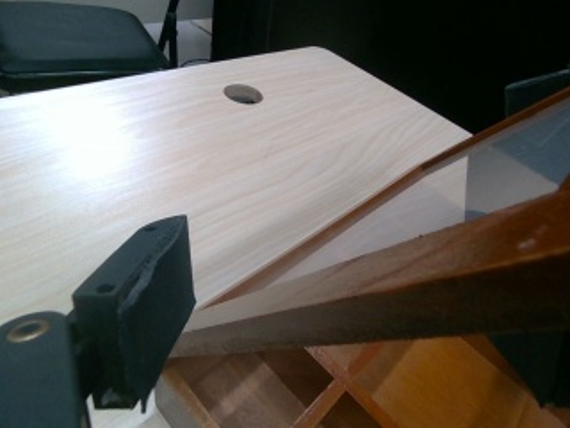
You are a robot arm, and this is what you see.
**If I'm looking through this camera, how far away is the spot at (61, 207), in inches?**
11.6 in

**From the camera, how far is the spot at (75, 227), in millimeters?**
285 mm

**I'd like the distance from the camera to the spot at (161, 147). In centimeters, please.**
37.4 cm

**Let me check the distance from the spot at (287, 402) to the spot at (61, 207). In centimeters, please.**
21.8 cm

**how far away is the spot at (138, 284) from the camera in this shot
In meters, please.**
0.073 m

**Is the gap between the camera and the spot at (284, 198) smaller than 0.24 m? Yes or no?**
no

